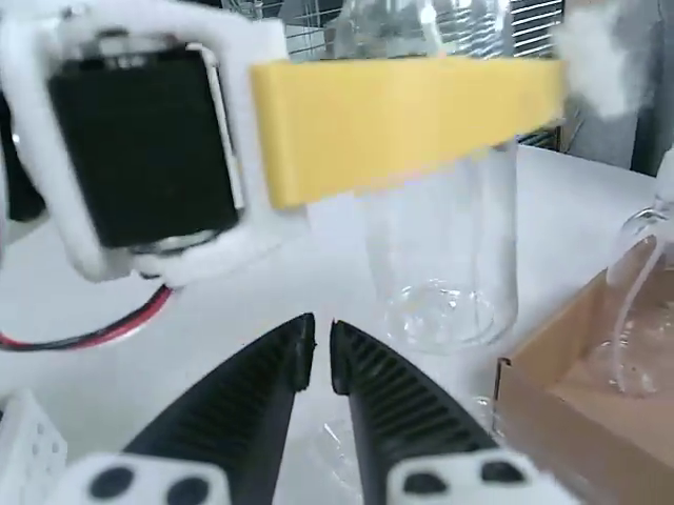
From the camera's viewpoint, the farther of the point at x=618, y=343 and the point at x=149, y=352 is the point at x=149, y=352.
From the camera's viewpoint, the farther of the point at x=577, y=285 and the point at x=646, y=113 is the point at x=646, y=113.
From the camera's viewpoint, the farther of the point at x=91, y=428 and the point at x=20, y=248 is the point at x=20, y=248.
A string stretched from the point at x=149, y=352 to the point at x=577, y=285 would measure 29.6 cm.
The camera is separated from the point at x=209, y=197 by 9.4 cm.
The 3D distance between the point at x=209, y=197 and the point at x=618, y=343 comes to 26.1 cm.
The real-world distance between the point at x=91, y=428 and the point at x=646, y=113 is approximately 53.0 cm.
